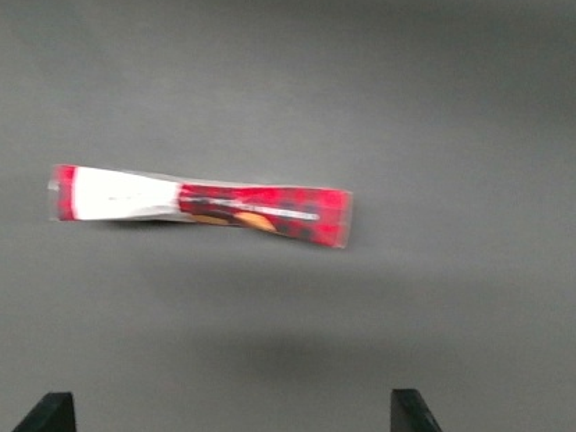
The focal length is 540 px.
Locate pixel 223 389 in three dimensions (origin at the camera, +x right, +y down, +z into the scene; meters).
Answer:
(-0.061, 0.163, 0.502)

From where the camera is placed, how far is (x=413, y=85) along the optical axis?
1.579 feet

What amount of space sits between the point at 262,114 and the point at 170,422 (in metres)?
0.301

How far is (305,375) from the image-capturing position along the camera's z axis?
1.646ft

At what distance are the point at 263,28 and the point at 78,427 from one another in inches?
16.12

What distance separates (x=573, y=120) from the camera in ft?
1.591

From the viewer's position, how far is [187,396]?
1.648ft

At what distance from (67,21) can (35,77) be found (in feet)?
0.188

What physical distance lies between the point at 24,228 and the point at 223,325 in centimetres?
20.5

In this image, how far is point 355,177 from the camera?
487 millimetres

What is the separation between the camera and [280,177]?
1.597 feet

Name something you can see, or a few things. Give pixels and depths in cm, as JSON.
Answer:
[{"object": "red cookie box", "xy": [198, 206], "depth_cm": 38.1}]

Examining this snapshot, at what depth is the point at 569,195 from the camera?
1.608 feet

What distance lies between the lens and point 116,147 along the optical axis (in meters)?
0.483

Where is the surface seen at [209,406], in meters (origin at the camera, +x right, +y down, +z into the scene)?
(-0.075, 0.180, 0.503)
